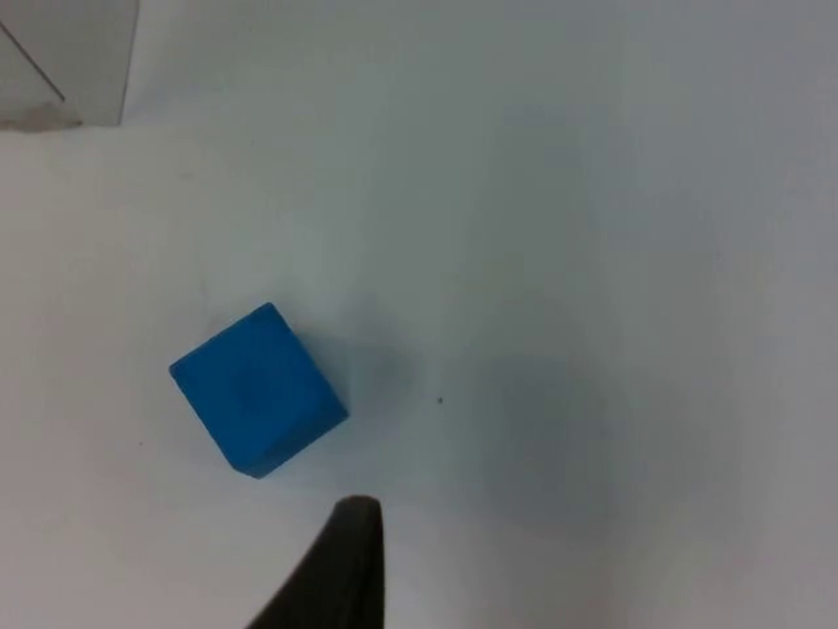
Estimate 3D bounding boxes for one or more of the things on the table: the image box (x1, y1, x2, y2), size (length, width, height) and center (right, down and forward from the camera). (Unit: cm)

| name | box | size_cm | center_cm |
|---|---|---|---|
| blue cube | [169, 303, 348, 478] | [5.3, 4.8, 5.1] | [-6.4, 3.6, 33.6] |

